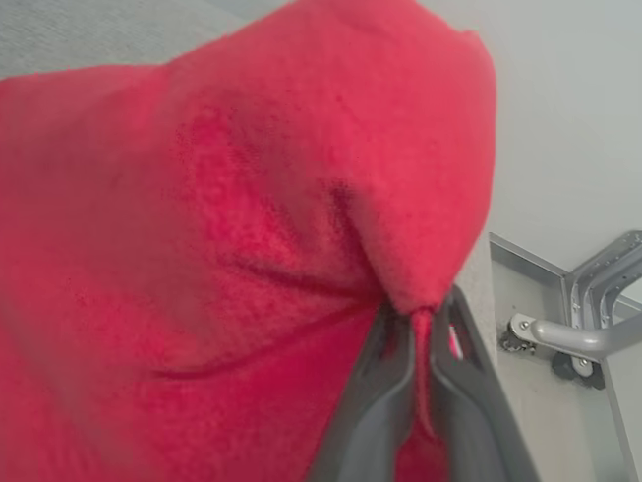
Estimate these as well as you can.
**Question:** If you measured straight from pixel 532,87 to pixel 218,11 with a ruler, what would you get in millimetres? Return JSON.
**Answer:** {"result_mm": 413}

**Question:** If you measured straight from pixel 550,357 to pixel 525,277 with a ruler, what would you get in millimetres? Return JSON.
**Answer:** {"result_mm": 168}

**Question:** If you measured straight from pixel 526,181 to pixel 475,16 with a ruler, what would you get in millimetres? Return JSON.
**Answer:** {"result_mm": 277}

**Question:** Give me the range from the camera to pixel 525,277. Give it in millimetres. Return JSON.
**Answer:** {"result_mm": 894}

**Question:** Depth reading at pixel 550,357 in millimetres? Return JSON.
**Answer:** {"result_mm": 792}

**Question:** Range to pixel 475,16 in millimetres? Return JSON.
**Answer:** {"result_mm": 568}

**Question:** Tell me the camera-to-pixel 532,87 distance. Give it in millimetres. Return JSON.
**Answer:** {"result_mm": 613}

